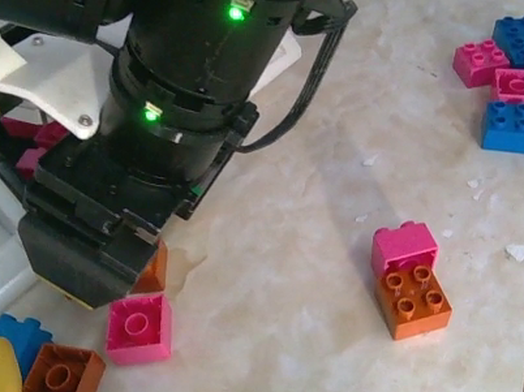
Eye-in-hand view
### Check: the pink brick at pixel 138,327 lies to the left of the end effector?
yes

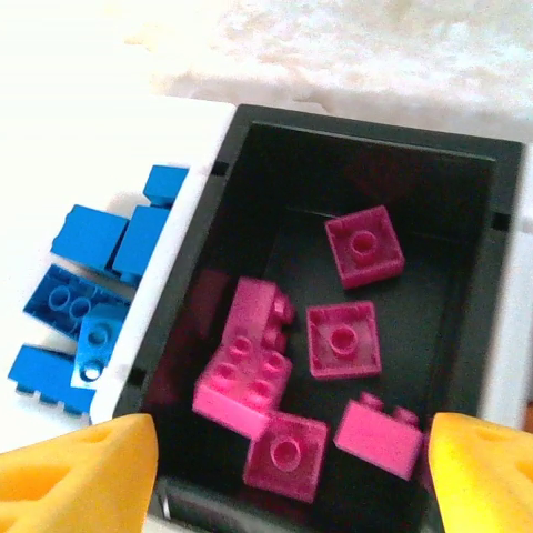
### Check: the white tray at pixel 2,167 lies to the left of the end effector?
yes

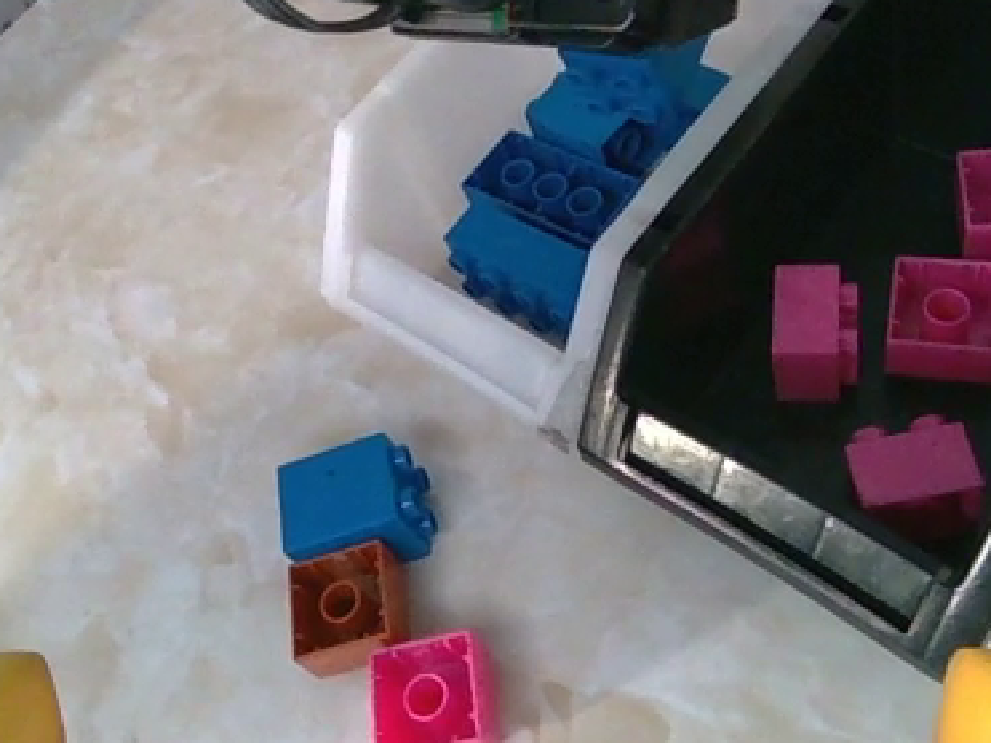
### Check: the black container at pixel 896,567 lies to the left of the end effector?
no

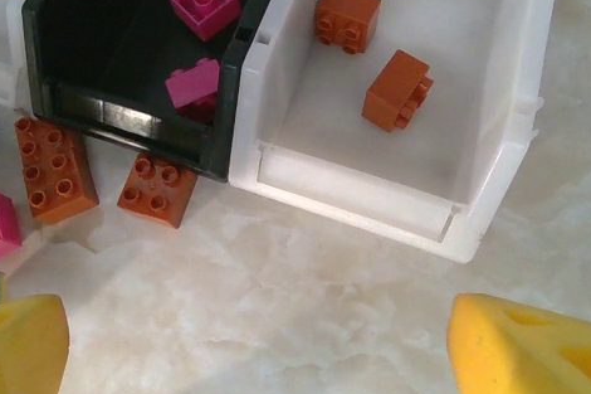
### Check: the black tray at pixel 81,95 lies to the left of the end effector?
yes

